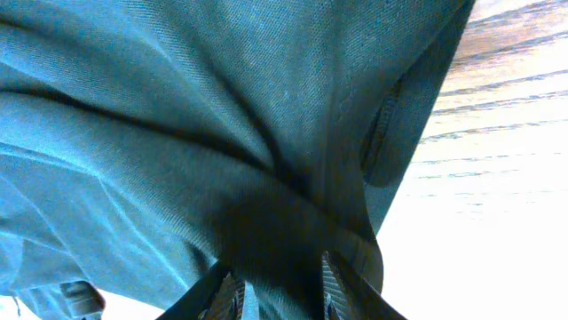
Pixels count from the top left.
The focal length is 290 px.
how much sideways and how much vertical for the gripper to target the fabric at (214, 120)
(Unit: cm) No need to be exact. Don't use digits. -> Three centimetres to the left / three centimetres up
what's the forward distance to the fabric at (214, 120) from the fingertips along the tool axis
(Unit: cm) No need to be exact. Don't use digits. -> Six centimetres
